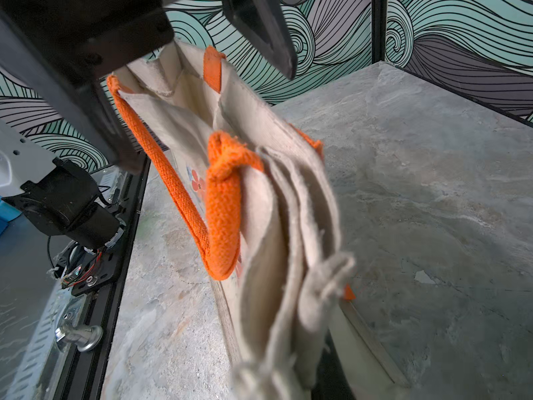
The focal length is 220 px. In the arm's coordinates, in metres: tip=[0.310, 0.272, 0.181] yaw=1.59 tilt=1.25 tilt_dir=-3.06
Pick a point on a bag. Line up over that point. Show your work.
Bag: pixel (269, 236)
Going straight down, the gripper lands at: (330, 391)
Error right in the image ~ -0.003 m
Error up in the image ~ 0.011 m
Image right, in the arm's axes = (cos(yaw), sin(yaw)) = (cos(1.59), sin(1.59)) = (-0.019, 1.000)
Image up, in the arm's axes = (-sin(yaw), cos(yaw)) = (-1.000, -0.019)
Move = error right * image right + error up * image up = -0.003 * (-0.019, 1.000) + 0.011 * (-1.000, -0.019) = (-0.011, -0.003) m
Target = tip + move = (0.310, 0.272) + (-0.011, -0.003) = (0.299, 0.269) m
Length of the move = sqrt((-0.011)**2 + (-0.003)**2) = 0.011 m
Already lined up (within 0.02 m)? 0.011 < 0.02, so yes
